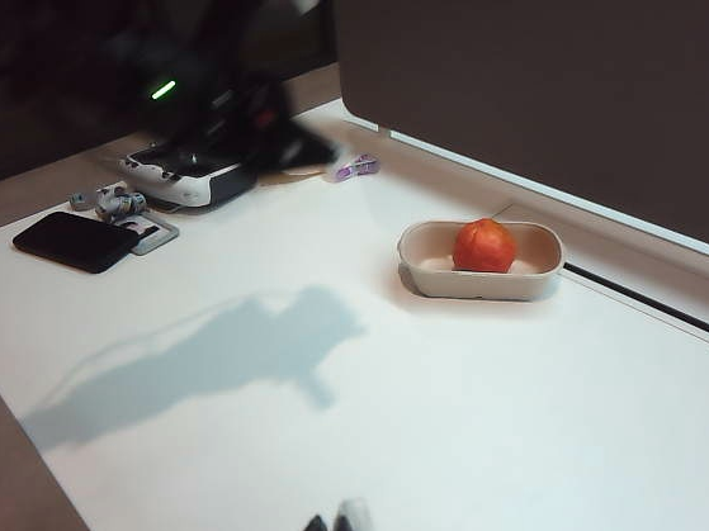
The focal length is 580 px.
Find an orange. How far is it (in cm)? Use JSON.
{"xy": [483, 245], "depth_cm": 65.4}
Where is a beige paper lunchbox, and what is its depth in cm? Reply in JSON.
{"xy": [417, 274], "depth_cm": 65.8}
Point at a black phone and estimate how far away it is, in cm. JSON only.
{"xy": [74, 240], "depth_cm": 78.7}
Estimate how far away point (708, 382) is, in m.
0.567
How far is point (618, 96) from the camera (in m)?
0.683
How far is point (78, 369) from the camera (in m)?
0.608
